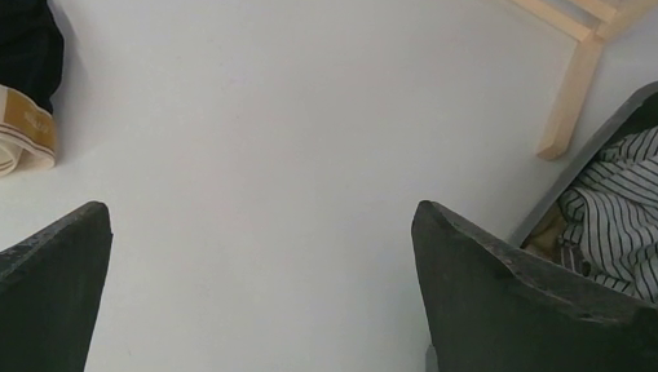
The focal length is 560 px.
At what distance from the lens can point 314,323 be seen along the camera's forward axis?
383 mm

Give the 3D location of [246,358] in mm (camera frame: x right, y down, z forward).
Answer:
(-54, 111, 364)

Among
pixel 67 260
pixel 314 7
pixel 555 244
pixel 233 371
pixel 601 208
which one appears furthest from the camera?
pixel 314 7

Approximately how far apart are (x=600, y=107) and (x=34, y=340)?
506 millimetres

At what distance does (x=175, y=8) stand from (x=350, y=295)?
0.259m

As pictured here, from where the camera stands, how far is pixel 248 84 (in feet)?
1.392

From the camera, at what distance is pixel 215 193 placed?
0.391 meters

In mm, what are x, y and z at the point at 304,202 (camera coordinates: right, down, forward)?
(-19, 11, 407)

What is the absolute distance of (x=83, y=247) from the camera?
0.397 ft

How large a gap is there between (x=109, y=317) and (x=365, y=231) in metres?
0.185

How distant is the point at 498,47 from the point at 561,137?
0.319 ft

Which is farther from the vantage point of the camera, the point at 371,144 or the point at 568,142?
the point at 568,142

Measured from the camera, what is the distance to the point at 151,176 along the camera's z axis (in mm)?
382

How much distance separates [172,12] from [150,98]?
0.259ft

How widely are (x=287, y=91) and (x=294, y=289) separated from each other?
0.152m

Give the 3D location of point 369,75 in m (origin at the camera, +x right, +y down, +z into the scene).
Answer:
(0.032, -0.090, 0.456)

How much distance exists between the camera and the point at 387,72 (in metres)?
0.462

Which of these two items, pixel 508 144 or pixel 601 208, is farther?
pixel 508 144

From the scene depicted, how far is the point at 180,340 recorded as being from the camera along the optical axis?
0.355 metres

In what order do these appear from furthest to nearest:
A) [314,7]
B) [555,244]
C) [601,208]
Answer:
[314,7] → [555,244] → [601,208]

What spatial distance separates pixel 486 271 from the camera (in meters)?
0.105

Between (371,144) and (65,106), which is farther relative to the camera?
(371,144)

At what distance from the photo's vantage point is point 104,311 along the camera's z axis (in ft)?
1.139
